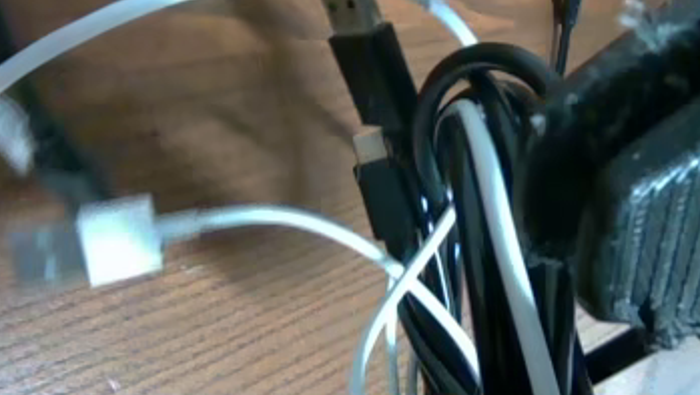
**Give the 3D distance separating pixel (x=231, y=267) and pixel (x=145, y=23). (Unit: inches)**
2.6 in

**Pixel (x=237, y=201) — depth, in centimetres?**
18.7 cm

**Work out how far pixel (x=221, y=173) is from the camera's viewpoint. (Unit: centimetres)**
18.4 cm

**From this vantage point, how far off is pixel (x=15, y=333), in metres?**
0.151 m

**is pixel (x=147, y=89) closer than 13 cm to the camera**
No

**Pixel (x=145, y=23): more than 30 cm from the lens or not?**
No

